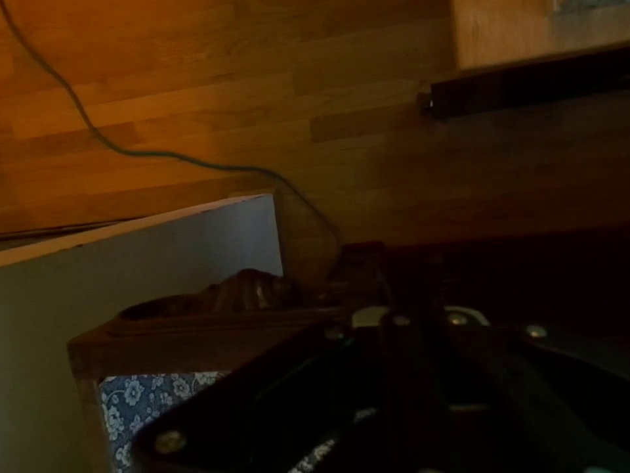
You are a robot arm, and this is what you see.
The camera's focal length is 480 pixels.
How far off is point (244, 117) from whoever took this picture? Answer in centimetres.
about 119.1cm
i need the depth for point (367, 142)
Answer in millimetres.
about 1140mm
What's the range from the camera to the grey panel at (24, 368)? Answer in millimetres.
about 442mm
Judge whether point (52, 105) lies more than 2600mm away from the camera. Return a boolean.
false
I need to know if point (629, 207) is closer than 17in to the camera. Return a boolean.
false
